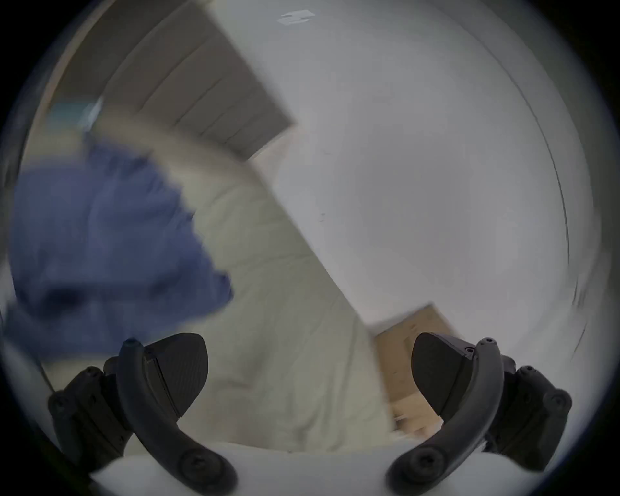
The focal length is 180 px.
<question>The surface at <332, 178>: more than 240 cm from the lens or not? Write 1 for yes and 0 for no.</question>
<answer>0</answer>
<question>What distance is the surface at <322, 157> from the camera at? (Unit: cm)</question>
<answer>101.7 cm.</answer>
<question>Going by depth from the camera, is the surface at <259, 243> the nearer one relative to the surface at <335, 365>? Write 1 for yes and 0 for no.</question>
<answer>0</answer>
<question>how about the surface at <371, 245>, is it farther than 50 cm from the camera
Write 1 for yes and 0 for no.</question>
<answer>1</answer>
